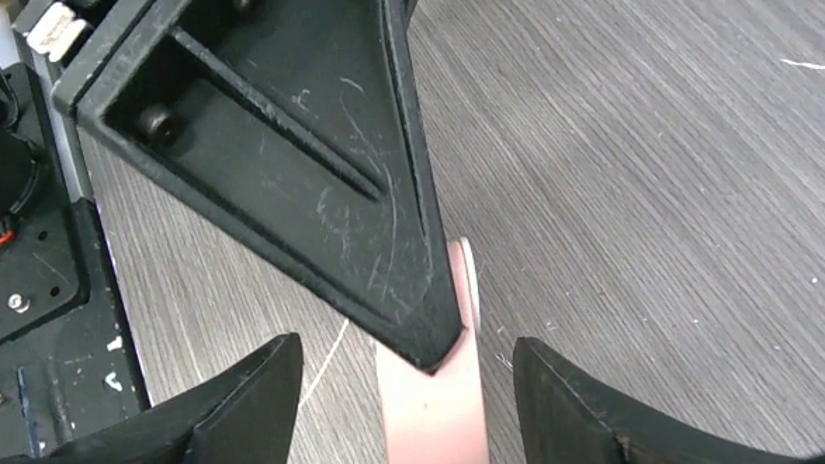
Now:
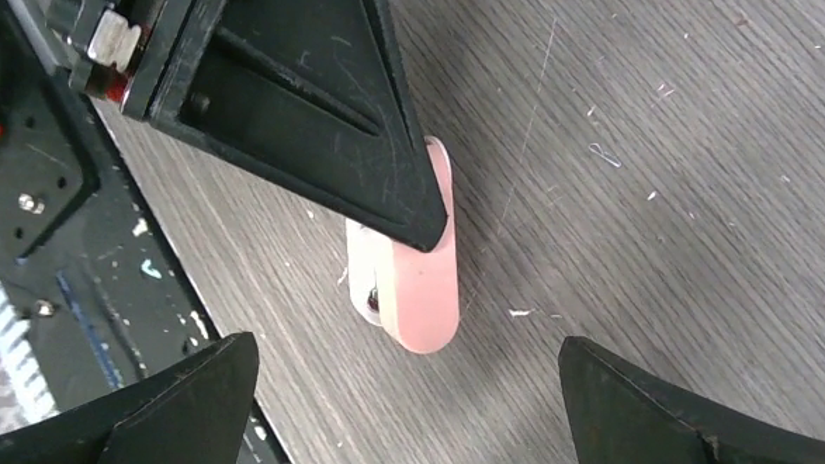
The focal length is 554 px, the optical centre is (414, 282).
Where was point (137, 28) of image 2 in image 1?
moved
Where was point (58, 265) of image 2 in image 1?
[21, 361]
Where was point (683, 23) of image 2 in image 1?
[566, 285]
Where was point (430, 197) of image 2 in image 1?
moved
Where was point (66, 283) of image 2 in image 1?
[23, 379]
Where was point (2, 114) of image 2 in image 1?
[17, 224]
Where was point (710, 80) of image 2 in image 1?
[580, 326]
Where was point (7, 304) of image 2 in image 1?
out of view
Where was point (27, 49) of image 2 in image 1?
[60, 179]
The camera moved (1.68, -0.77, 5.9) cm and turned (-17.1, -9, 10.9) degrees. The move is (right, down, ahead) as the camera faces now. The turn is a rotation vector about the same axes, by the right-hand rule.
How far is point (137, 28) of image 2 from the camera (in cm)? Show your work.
Same point in image 1: it moved, so can't triangulate
Estimated depth ≈ 10.1 cm
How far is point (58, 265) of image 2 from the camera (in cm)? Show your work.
Same point in image 1: (21, 361)
Lens distortion: small
Corrected for the turn = (21, 361) rotated by (17.1, 9, -10.9) degrees = (148, 254)
Shift in x = 148 - 58 = 90 px
Pixels from centre = 148 - 414 = -266 px
Depth = (focal length · move right - pixels from centre · move ahead) / shift = (554 · 1.68 - (-266) · 5.9) / 90 = (930.72 - (-1569.4)) / 90 = 2500.12 / 90 = 27.8 cm
